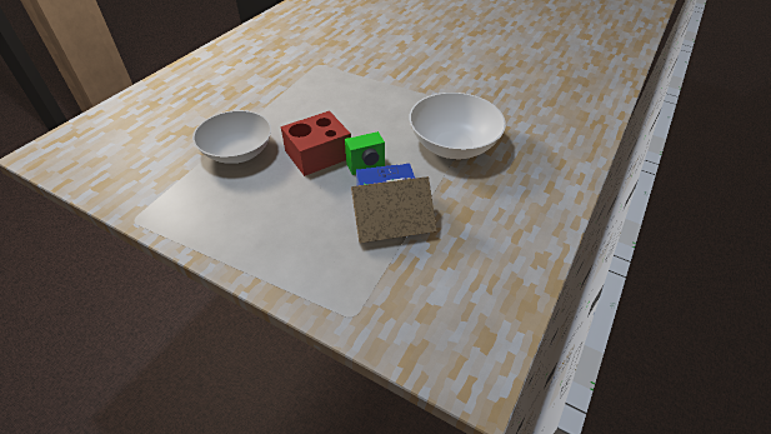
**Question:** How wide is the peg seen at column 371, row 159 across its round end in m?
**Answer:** 0.028 m

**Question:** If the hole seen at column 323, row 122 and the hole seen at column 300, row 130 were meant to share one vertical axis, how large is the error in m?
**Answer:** 0.045 m

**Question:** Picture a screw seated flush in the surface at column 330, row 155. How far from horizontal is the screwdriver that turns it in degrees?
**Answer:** 0°

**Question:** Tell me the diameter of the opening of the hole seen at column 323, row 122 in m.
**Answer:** 0.027 m

